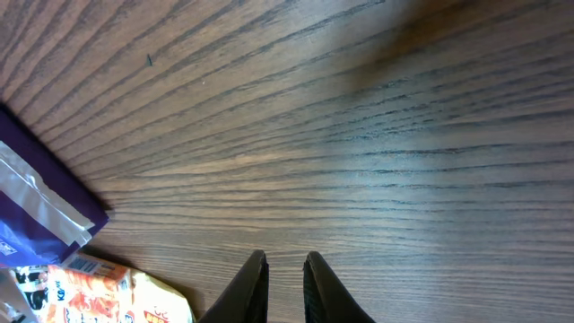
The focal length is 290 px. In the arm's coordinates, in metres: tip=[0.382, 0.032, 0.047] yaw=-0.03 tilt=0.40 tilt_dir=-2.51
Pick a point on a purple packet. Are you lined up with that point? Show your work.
Purple packet: at (52, 214)
Going straight down, the gripper lands at: (321, 167)
Gap right in the image ≈ -0.177 m
Gap up in the image ≈ -0.067 m
Image right, in the arm's axes = (cos(yaw), sin(yaw)) = (cos(-0.03), sin(-0.03)) = (1.000, -0.030)
Image up, in the arm's axes = (-sin(yaw), cos(yaw)) = (0.030, 1.000)
Move = gap right · image right + gap up · image up = -0.177 · (1.000, -0.030) + (-0.067) · (0.030, 1.000) = (-0.179, -0.062) m
Target = tip + move = (0.382, 0.032) + (-0.179, -0.062) = (0.203, -0.030) m
Length of the move = √((-0.179)² + (-0.062)²) = 0.189 m
Lined up (within 0.02 m)? 0.189 ≥ 0.02, so no
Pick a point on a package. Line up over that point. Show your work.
Package: at (92, 291)
Going straight down, the gripper lands at: (321, 167)
Gap right in the image ≈ -0.199 m
Gap up in the image ≈ -0.181 m
Image right, in the arm's axes = (cos(yaw), sin(yaw)) = (cos(-0.03), sin(-0.03)) = (1.000, -0.030)
Image up, in the arm's axes = (-sin(yaw), cos(yaw)) = (0.030, 1.000)
Move = gap right · image right + gap up · image up = -0.199 · (1.000, -0.030) + (-0.181) · (0.030, 1.000) = (-0.204, -0.175) m
Target = tip + move = (0.382, 0.032) + (-0.204, -0.175) = (0.178, -0.143) m
Length of the move = √((-0.204)² + (-0.175)²) = 0.269 m
Lined up already (within 0.02 m)? 0.269 ≥ 0.02, so no
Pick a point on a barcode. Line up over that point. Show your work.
Barcode: at (81, 265)
Going straight down, the gripper lands at: (321, 167)
Gap right in the image ≈ -0.219 m
Gap up in the image ≈ -0.167 m
Image right, in the arm's axes = (cos(yaw), sin(yaw)) = (cos(-0.03), sin(-0.03)) = (1.000, -0.030)
Image up, in the arm's axes = (-sin(yaw), cos(yaw)) = (0.030, 1.000)
Move = gap right · image right + gap up · image up = -0.219 · (1.000, -0.030) + (-0.167) · (0.030, 1.000) = (-0.224, -0.160) m
Target = tip + move = (0.382, 0.032) + (-0.224, -0.160) = (0.158, -0.128) m
Length of the move = √((-0.224)² + (-0.160)²) = 0.275 m
Lined up already (within 0.02 m)? 0.275 ≥ 0.02, so no
